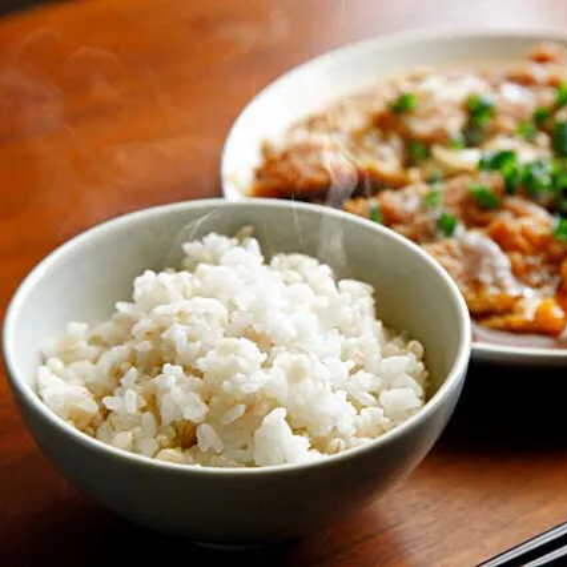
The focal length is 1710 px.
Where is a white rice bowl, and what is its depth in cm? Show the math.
Pixel: (237, 362)
Endpoints: (40, 370), (421, 357)
Apparent span = √((421 - 40)² + (370 - 357)²) = 381 px
Real span ≈ 9.8 cm
Distance = focal length × real span / apparent span = 1710 × 9.8 / 381 = 44.0 cm
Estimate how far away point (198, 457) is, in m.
0.42
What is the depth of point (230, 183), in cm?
58.1
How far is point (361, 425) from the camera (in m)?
0.43
